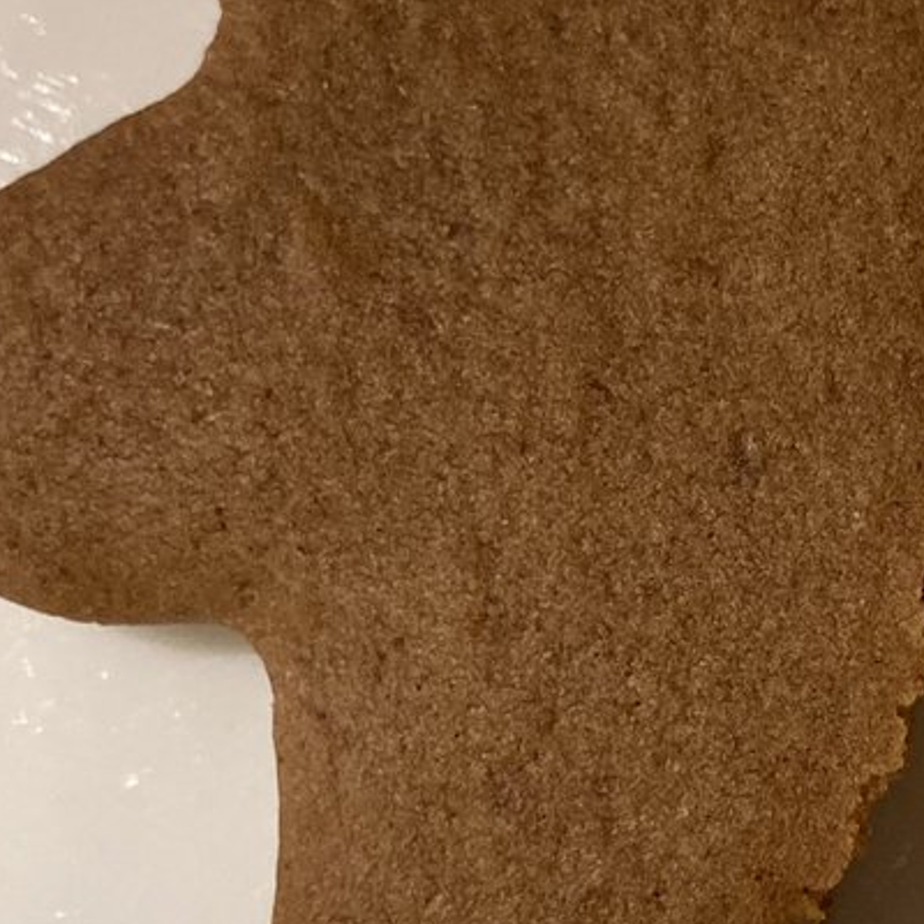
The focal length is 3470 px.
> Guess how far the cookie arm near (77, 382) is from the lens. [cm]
17.3 centimetres
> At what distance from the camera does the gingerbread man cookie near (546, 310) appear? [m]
0.171 metres
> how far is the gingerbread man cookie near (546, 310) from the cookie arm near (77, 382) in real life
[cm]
2.4 centimetres
